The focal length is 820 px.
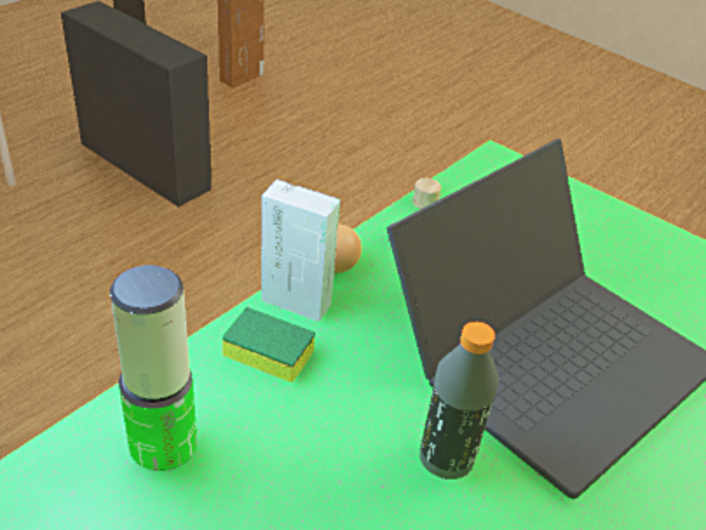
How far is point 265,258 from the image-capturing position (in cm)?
102.4

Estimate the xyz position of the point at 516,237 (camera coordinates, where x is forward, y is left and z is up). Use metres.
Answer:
(1.055, -0.208, 0.033)

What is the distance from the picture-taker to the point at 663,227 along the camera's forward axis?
127.6 centimetres

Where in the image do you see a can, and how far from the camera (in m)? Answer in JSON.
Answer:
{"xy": [159, 428], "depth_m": 0.807}

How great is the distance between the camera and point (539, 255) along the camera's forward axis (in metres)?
1.086

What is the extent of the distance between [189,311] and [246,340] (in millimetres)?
1386

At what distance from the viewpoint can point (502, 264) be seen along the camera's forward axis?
104.2 centimetres

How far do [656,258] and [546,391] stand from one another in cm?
35.6

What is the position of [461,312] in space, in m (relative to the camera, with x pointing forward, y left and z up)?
(1.000, -0.131, -0.059)

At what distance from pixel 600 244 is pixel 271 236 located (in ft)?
1.706

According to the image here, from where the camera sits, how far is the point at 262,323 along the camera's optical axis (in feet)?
3.261

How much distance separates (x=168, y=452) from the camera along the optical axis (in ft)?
2.740

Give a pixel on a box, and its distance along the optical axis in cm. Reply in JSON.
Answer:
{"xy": [298, 250], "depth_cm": 99.3}

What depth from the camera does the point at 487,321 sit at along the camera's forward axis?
3.384 ft

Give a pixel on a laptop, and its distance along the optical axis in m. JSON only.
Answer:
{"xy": [543, 319], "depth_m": 1.072}

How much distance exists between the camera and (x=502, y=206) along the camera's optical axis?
1.033m

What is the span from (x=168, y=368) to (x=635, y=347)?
601 millimetres
